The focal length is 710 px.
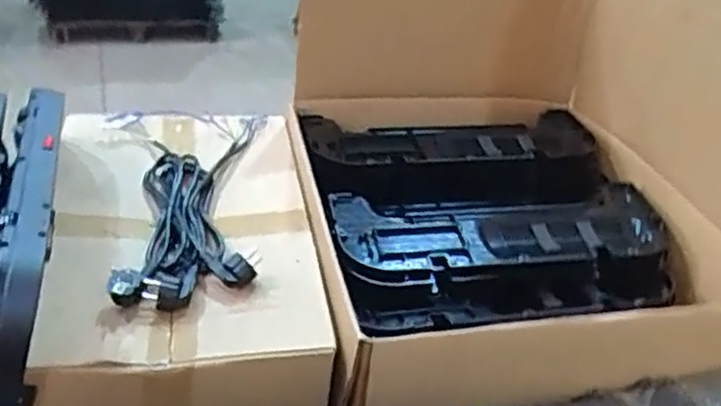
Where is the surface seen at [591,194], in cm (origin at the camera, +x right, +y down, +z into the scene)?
(35.9, -1.3, 110.6)

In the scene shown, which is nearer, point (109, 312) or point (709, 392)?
point (109, 312)

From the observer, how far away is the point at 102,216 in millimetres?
896

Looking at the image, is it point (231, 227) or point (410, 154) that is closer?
point (231, 227)

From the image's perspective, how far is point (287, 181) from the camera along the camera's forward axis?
104.0 cm

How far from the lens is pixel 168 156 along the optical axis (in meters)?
1.016

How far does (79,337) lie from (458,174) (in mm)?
597

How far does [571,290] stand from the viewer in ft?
3.146

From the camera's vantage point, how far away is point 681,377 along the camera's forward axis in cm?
85.5

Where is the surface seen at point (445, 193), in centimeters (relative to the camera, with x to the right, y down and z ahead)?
(12.9, -1.5, 107.8)

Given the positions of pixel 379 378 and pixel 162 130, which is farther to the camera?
pixel 162 130

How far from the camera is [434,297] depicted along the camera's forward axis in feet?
3.030

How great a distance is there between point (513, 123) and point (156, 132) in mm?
608

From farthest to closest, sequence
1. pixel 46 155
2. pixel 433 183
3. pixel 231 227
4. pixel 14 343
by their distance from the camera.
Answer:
pixel 433 183
pixel 231 227
pixel 46 155
pixel 14 343

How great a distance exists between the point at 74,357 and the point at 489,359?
0.425 meters

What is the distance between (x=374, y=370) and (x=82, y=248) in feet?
1.243

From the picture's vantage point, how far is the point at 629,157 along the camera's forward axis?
111.4 centimetres

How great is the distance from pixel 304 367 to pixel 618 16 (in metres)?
0.738

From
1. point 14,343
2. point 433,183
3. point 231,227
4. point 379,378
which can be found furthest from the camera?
point 433,183

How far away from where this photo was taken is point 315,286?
0.828 metres

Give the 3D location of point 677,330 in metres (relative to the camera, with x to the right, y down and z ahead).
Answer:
(0.360, 0.145, 0.807)

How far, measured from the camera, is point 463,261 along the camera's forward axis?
0.953 meters

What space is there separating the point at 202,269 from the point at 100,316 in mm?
129
